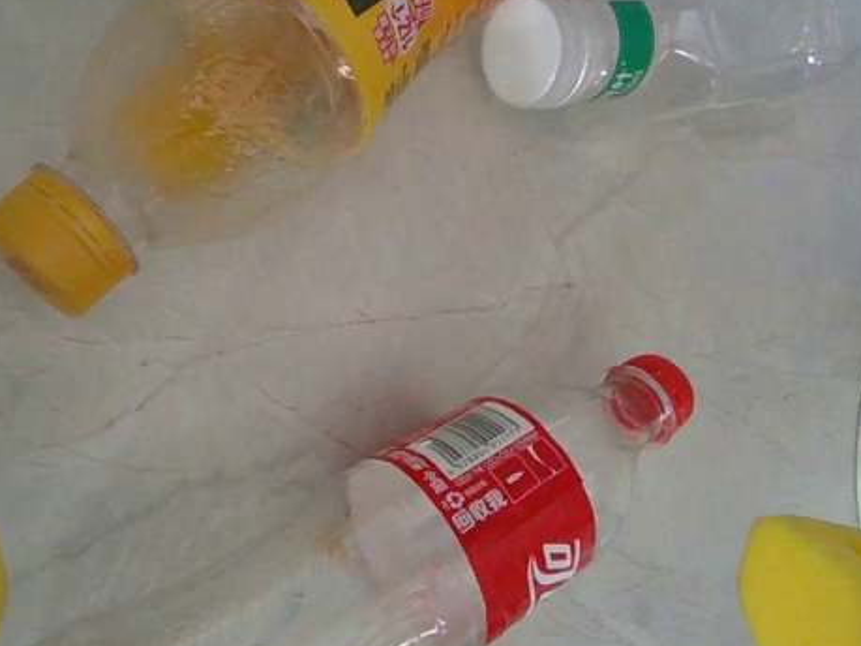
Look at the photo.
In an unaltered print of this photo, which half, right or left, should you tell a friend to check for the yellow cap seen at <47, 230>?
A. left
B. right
A

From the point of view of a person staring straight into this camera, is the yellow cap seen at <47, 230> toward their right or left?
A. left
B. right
B

